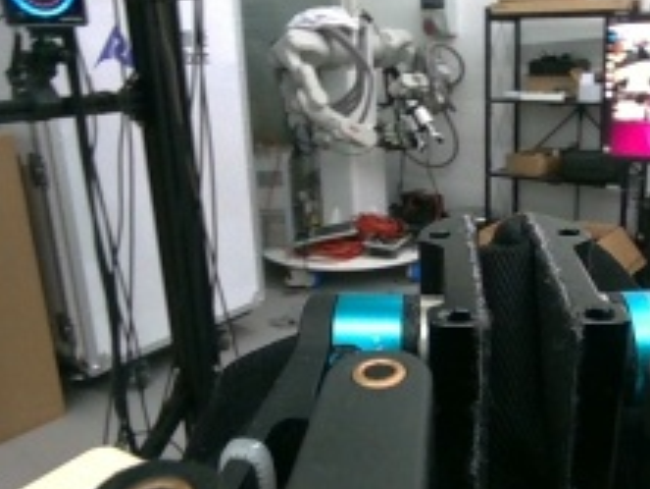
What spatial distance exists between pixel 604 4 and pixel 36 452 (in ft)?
9.227

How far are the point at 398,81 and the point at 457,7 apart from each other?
0.587 metres

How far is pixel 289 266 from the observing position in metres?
3.101

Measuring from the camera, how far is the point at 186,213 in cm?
147.8

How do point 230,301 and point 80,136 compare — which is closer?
point 80,136

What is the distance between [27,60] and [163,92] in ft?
0.810

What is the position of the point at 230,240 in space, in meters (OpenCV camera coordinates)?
(-0.333, -0.017, 2.450)

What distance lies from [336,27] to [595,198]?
1535 mm

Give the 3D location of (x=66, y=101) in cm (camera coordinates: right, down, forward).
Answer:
(-48.3, -27.2, 130.7)

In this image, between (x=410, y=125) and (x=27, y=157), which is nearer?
(x=27, y=157)

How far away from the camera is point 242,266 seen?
8.275ft

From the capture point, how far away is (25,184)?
2.016 m

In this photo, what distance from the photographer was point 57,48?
125.8 centimetres

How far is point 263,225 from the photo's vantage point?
10.469ft

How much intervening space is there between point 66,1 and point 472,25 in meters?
2.575

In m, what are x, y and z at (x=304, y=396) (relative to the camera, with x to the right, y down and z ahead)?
(-0.002, 0.016, 0.070)

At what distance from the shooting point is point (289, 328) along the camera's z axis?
8.817 feet

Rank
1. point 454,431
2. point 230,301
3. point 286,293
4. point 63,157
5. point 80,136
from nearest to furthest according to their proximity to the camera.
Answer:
point 454,431
point 80,136
point 63,157
point 230,301
point 286,293

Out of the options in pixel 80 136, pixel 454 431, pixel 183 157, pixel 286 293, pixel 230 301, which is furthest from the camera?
pixel 286 293

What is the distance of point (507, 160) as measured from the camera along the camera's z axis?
127.22 inches

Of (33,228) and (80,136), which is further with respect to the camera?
(33,228)

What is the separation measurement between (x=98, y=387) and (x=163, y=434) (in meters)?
0.800

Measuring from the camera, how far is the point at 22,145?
6.507ft
